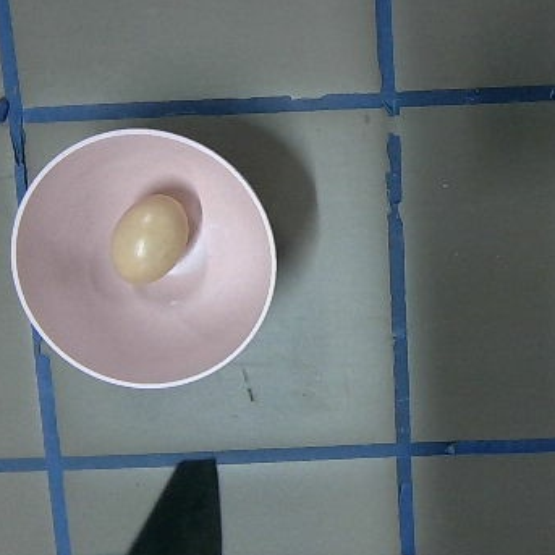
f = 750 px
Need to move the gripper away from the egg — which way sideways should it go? right
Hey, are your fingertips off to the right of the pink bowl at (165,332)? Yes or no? yes
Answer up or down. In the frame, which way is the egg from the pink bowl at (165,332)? up
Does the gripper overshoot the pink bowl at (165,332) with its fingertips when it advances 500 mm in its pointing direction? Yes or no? yes
